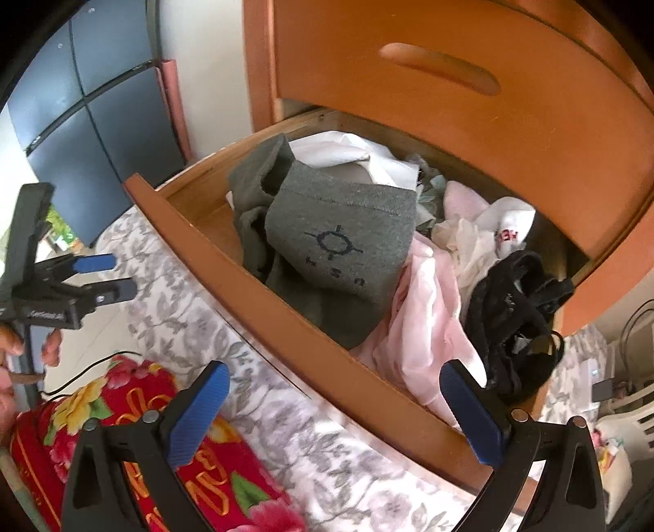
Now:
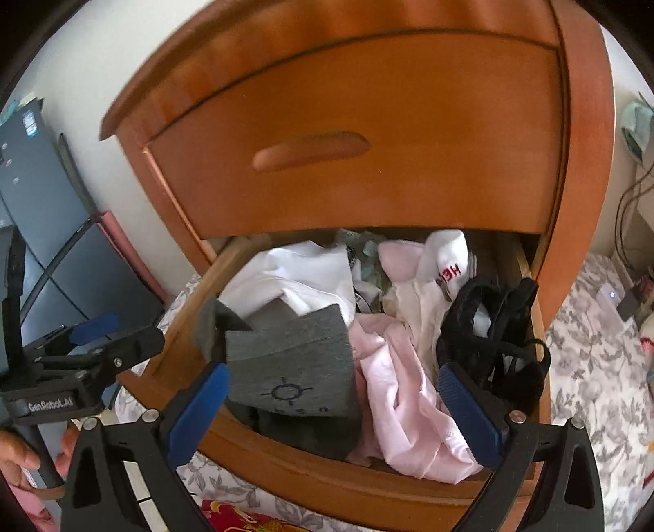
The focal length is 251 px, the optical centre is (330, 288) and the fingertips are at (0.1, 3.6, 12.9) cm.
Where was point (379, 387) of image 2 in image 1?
[424, 287]
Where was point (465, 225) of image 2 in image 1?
[538, 207]
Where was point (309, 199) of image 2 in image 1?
[416, 104]
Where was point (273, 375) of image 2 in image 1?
[329, 219]
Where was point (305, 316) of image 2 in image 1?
[381, 185]
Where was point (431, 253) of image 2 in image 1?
[496, 213]
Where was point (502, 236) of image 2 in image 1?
[554, 241]
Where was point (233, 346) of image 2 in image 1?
[294, 176]
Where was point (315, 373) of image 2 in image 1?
[372, 239]
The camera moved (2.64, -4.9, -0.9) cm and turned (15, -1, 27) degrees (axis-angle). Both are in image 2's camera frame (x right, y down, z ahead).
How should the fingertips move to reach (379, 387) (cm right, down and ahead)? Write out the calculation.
Match in image 1: (424, 287)
Lens distortion: too large to triangulate
Depth ≈ 13.5 cm
Right of the camera ≈ 2.8 cm
Down from the camera ≈ 5.7 cm
From the fingertips = (right, down, depth) - fingertips = (2.8, 5.7, 13.5) - (0.1, 3.6, 12.9) = (2.7, 2.1, 0.6) cm
Between the fingers? no
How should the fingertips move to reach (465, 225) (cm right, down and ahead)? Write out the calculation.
Match in image 1: (538, 207)
Lens distortion: too large to triangulate
Depth ≈ 17.1 cm
Right of the camera ≈ 10.5 cm
Down from the camera ≈ -4.9 cm
From the fingertips = (right, down, depth) - fingertips = (10.5, -4.9, 17.1) - (0.1, 3.6, 12.9) = (10.4, -8.5, 4.2) cm
Between the fingers? no
